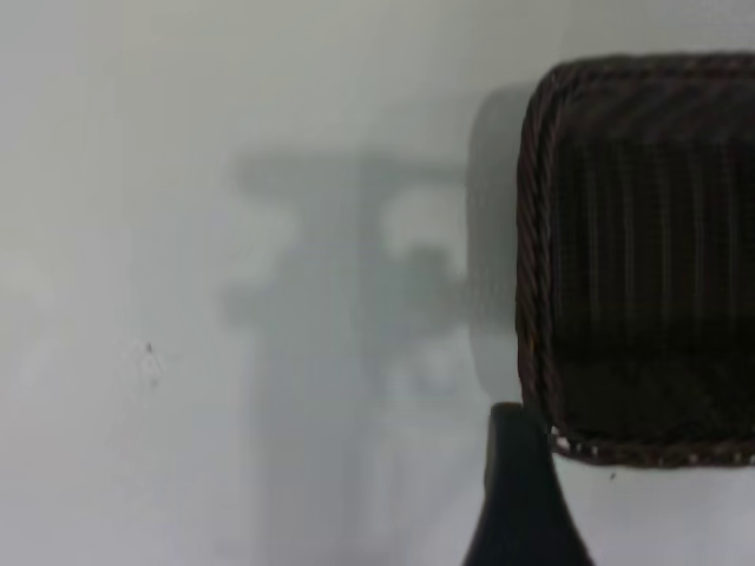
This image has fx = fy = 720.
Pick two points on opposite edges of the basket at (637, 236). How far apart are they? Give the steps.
Actual size ≈ 18.9 cm
Edges: (635, 56), (635, 465)
Size in the image = 465 - 56 = 409 px
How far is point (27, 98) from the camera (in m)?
0.42
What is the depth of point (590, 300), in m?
0.42
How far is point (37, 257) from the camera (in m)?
0.43
